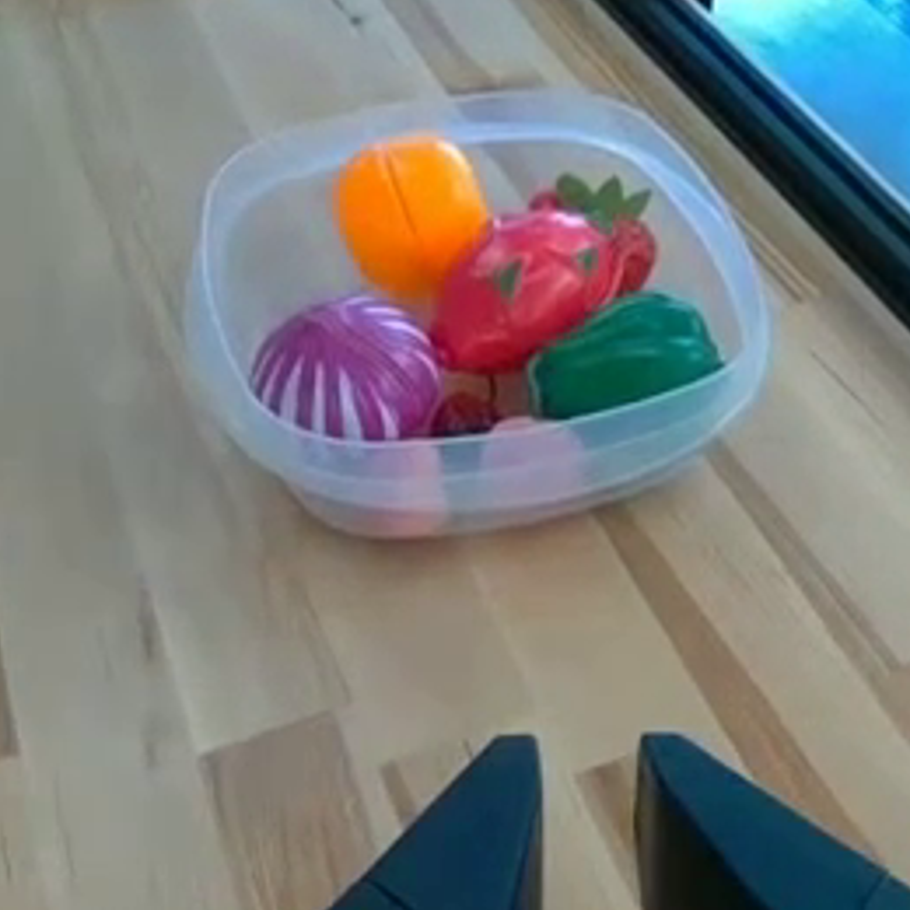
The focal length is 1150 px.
(1) If the striped purple onion were turned to face away from the red tomato seen at x=530, y=281, which way would it face in the image, right or left? Answer in JSON.
Solution: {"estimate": "left"}
(2) Someone faces the lens and wants the striped purple onion. Starting from the red tomato seen at x=530, y=281, which way should they reach, their right or left? Answer in JSON.
Solution: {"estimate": "right"}
